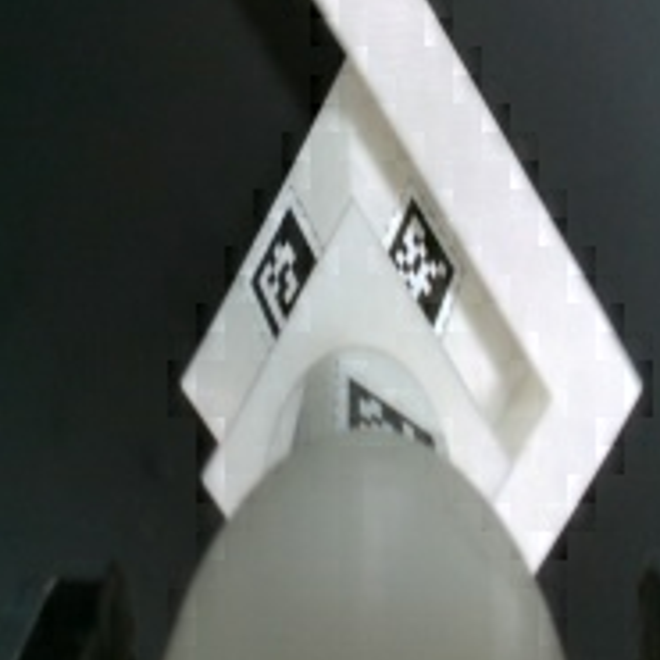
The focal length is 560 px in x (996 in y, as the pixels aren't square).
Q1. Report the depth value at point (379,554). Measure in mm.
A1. The depth is 74 millimeters.

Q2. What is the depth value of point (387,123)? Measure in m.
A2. About 0.180 meters from the camera.

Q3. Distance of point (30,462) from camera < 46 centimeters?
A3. yep

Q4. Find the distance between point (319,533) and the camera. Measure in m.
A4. 0.075 meters or so.

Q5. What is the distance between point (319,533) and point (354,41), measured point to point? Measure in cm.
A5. My estimate is 10.6 centimeters.

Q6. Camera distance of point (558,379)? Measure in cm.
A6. That's 17.2 centimeters.

